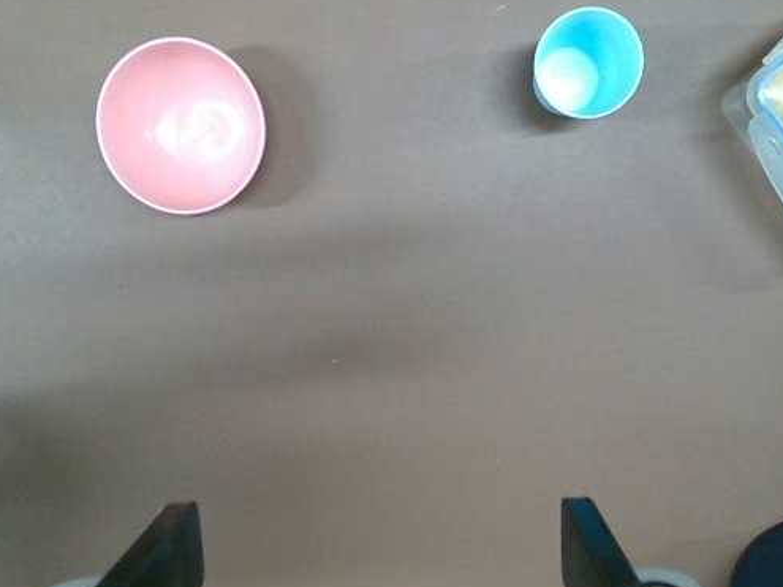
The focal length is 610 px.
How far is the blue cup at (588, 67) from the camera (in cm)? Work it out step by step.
Physical span: about 8.6 cm
Edges: (588, 7), (588, 117)
Apparent span = 117 - 7 = 110 px
Distance = focal length * physical span / apparent span = 610 * 8.6 / 110 = 47.7 cm
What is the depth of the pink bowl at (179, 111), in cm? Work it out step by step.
Physical span: about 13.5 cm
Edges: (181, 38), (181, 212)
Apparent span = 212 - 38 = 174 px
Distance = focal length * physical span / apparent span = 610 * 13.5 / 174 = 47.3 cm
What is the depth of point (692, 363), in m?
0.55
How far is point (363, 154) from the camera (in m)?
0.53
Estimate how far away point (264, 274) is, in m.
0.55
